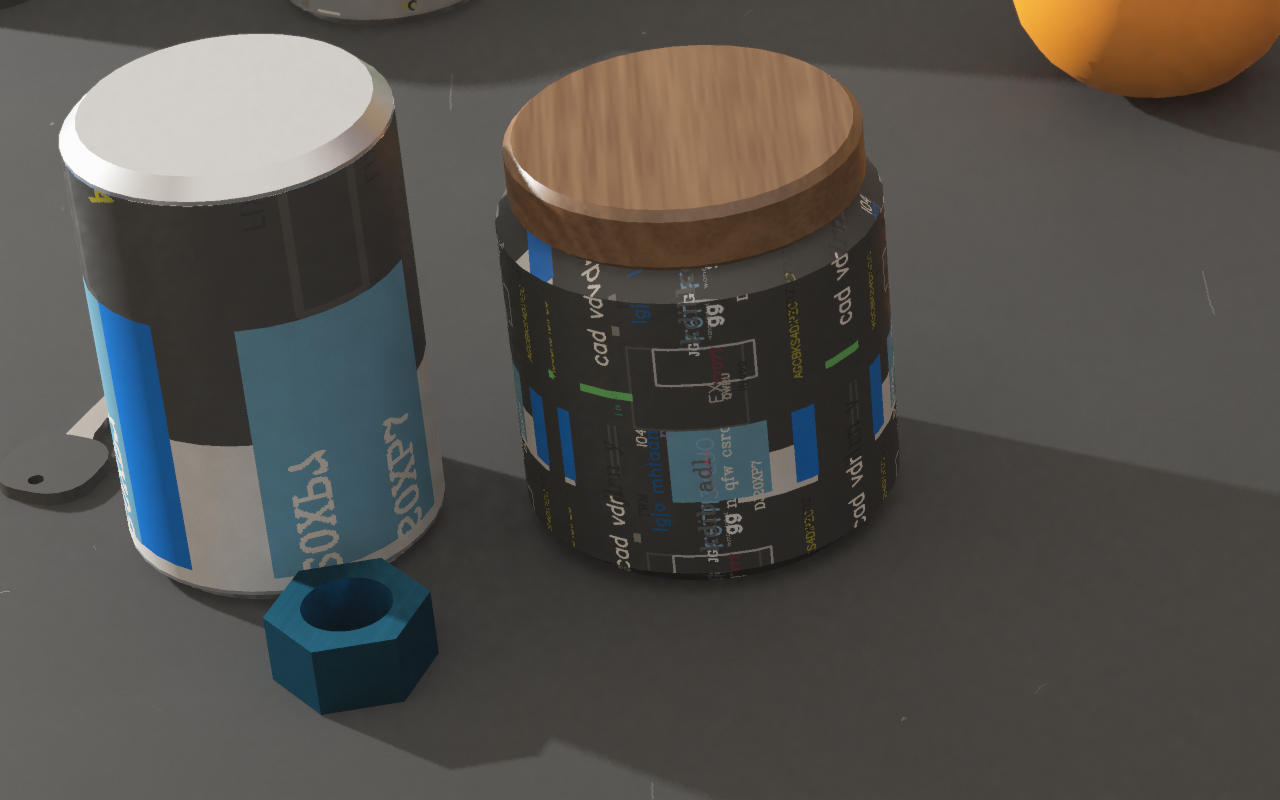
**Question:** Could you check if the jar near [698, 311] is closer to the camera than 600mm? True or false?
**Answer:** False

**Question:** Give the 3D distance separating the jar near [698, 311] and the nut near [351, 636]. Give it in millimeters.
**Answer:** 103mm

**Question:** Could you estimate how far the can near [255, 309] is from the camera in millimeters?
**Answer:** 882mm

